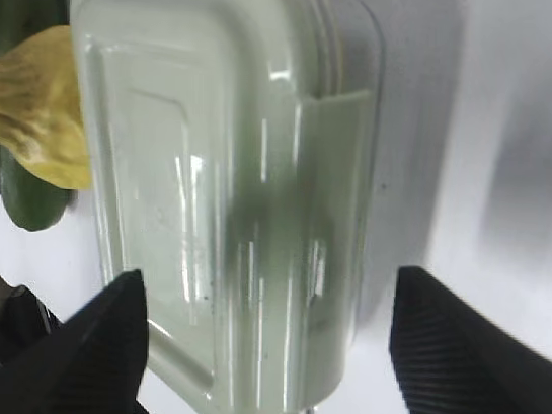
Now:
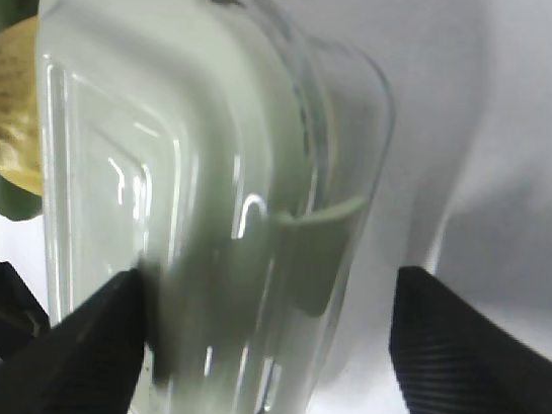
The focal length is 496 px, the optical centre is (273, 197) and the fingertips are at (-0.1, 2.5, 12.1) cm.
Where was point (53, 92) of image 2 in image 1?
[92, 72]
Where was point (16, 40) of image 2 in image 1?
[32, 51]
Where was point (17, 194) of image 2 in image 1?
[40, 194]
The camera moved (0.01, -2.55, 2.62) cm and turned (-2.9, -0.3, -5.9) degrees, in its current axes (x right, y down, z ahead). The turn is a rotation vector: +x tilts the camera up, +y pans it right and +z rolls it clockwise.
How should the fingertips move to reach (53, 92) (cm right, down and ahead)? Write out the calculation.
Same point in image 1: (92, 72)
Lens distortion: small
Without the rotation = (92, 72) rotated by (2.9, 0.3, 5.9) degrees = (107, 27)
Disparity in y = 27 - 92 = -65 px
Pixels from centre = 27 - 197 = -170 px
Depth = (focal length · move down - pixels from centre · move ahead) / disparity = (496 · (-2.55) - (-170) · 2.62) / (-65) = (-1264.8 - (-445.4)) / (-65) = -819.4 / (-65) = 12.6 cm
Right of the camera = (x - centre x) · depth / focal length = (53 - 273) · 12.6 / 496 = -5.6 cm
Down from the camera = (y - centre y) · depth / focal length = (92 - 197) · 12.6 / 496 = -2.7 cm
From the fingertips = (right, down, depth) - fingertips = (-5.6, -2.7, 12.6) - (-0.1, 2.5, 12.1) = (-5.5, -5.2, 0.5) cm
Would the fingertips close on that exact spot? no
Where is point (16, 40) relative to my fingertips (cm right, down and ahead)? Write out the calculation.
Same point in image 1: (32, 51)
Lens distortion: small
Without the rotation = (32, 51) rotated by (2.9, 0.3, 5.9) degrees = (49, -1)
Disparity in y = -1 - 40 = -41 px
Pixels from centre = -1 - 197 = -198 px
Depth = (focal length · move down - pixels from centre · move ahead) / disparity = (496 · (-2.55) - (-198) · 2.62) / (-41) = (-1264.8 - (-518.76)) / (-41) = -746.04 / (-41) = 18.2 cm
Right of the camera ≈ -9.4 cm
Down from the camera ≈ -5.6 cm
From the fingertips = (right, down, depth) - fingertips = (-9.4, -5.6, 18.2) - (-0.1, 2.5, 12.1) = (-9.3, -8.1, 6.1) cm
Would the fingertips close on that exact spot? no
